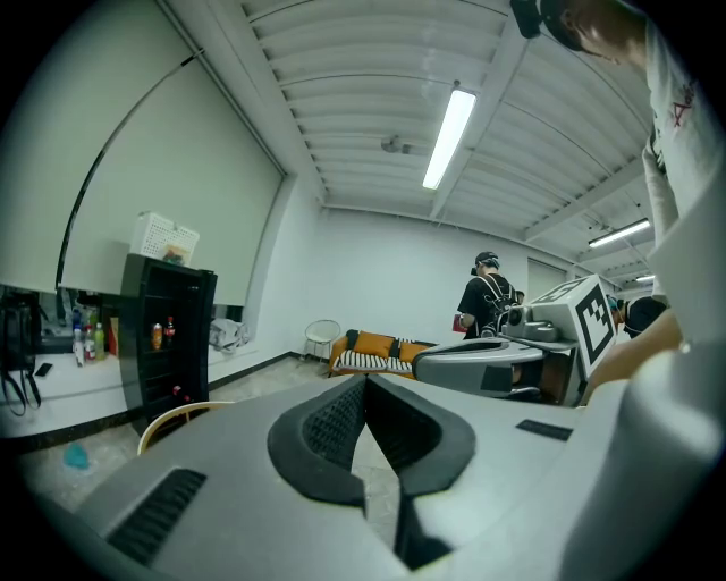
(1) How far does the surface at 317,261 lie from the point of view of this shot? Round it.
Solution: 9 ft
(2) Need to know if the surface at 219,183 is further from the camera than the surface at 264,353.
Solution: No
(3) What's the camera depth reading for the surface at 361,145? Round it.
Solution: 6 ft
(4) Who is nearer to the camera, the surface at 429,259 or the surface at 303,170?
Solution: The surface at 303,170
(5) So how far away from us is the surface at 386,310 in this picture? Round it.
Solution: 9 ft
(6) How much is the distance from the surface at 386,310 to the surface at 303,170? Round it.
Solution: 8 ft
